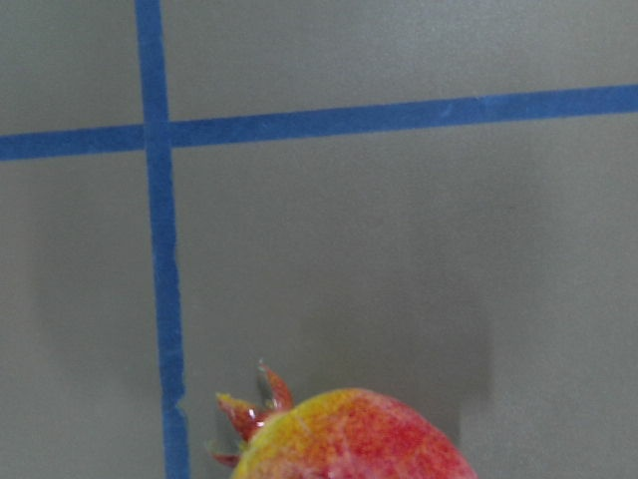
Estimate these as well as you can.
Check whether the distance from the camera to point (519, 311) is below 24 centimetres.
Yes.
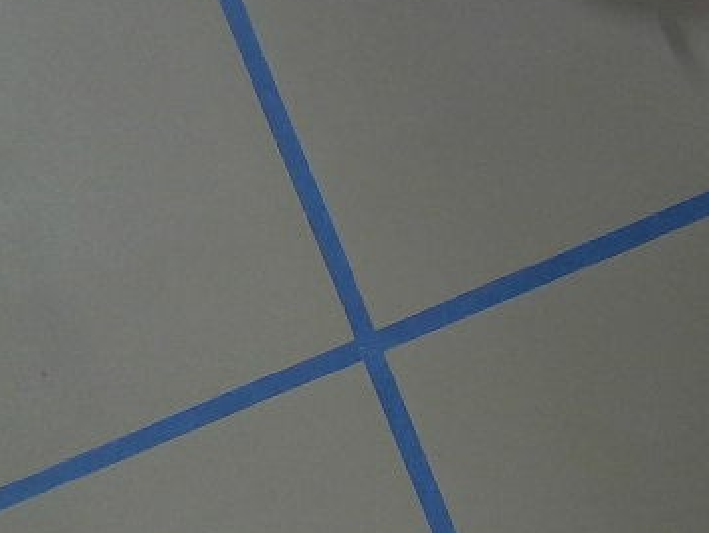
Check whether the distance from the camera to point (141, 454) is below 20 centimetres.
No.
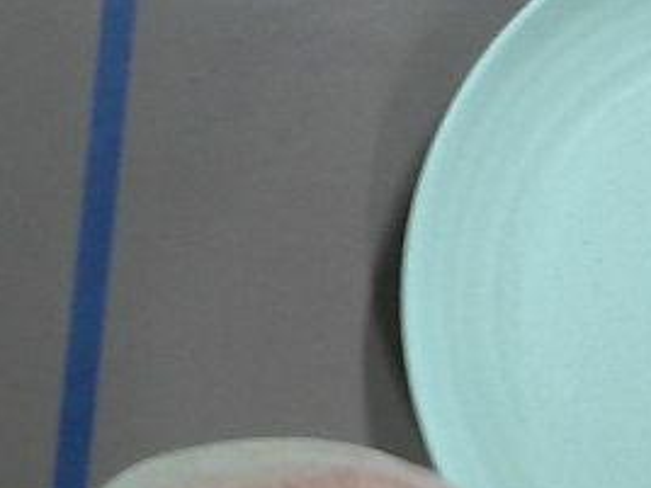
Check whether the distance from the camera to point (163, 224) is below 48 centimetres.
Yes.
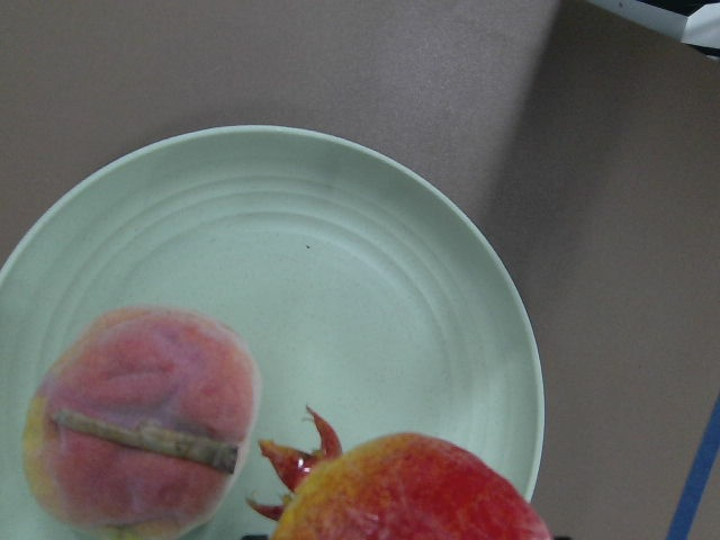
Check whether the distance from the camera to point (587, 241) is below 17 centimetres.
No.
